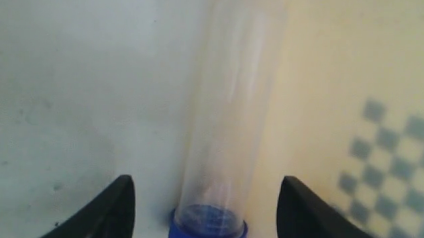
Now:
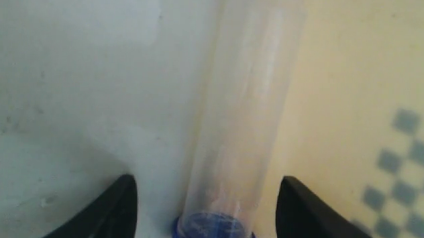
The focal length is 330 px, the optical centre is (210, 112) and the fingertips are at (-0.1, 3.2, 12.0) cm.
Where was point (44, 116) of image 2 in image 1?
[52, 110]
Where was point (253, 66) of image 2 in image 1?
[240, 65]
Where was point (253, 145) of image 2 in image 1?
[242, 139]
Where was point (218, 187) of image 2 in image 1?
[210, 178]
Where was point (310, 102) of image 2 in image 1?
[291, 98]
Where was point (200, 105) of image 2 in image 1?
[193, 103]
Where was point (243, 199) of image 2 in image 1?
[234, 189]
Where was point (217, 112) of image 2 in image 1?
[208, 109]
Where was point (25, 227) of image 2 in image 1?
[34, 212]
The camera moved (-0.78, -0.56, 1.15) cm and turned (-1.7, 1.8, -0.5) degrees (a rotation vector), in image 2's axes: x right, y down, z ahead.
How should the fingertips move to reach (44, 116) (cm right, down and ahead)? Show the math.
Same point in image 1: (52, 110)
Lens distortion: small
With the camera's turn undone = (52, 110) rotated by (1.7, -1.8, 0.5) degrees = (39, 99)
Shift in y = 99 − 116 = -17 px
Pixels from centre = 99 − 112 = -13 px
Depth = (focal length × move down − pixels from centre × move ahead) ÷ shift = (330 × (-0.56) − (-13) × 1.15) ÷ (-17) = (-184.8 − (-14.95)) ÷ (-17) = -169.85 ÷ (-17) = 10.0 cm
Right of the camera = (x − centre x) × depth ÷ focal length = (44 − 210) × 10.0 ÷ 330 = -5.0 cm
Down from the camera = (y − centre y) × depth ÷ focal length = (116 − 112) × 10.0 ÷ 330 = 0.1 cm
Offset = (right, down, depth) − fingertips = (-5.0, 0.1, 10.0) − (-0.1, 3.2, 12.0) = (-4.9, -3.1, -2.0) cm
Would the fingertips close on that exact spot? no
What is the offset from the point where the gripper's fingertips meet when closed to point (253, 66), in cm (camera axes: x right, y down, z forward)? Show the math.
Same point in image 1: (240, 65)
Lens distortion: small
With the camera's turn undone = (240, 65) rotated by (1.7, -1.8, 0.5) degrees = (230, 55)
Shift in x = 230 − 253 = -23 px
Pixels from centre = 230 − 210 = 20 px
Depth = (focal length × move right − pixels from centre × move ahead) ÷ shift = (330 × (-0.78) − 20 × 1.15) ÷ (-23) = (-257.4 − 23) ÷ (-23) = -280.4 ÷ (-23) = 12.2 cm
Right of the camera = (x − centre x) × depth ÷ focal length = (253 − 210) × 12.2 ÷ 330 = 1.6 cm
Down from the camera = (y − centre y) × depth ÷ focal length = (66 − 112) × 12.2 ÷ 330 = -1.7 cm
Offset = (right, down, depth) − fingertips = (1.6, -1.7, 12.2) − (-0.1, 3.2, 12.0) = (1.7, -4.9, 0.2) cm
Would the fingertips close on that exact spot? no
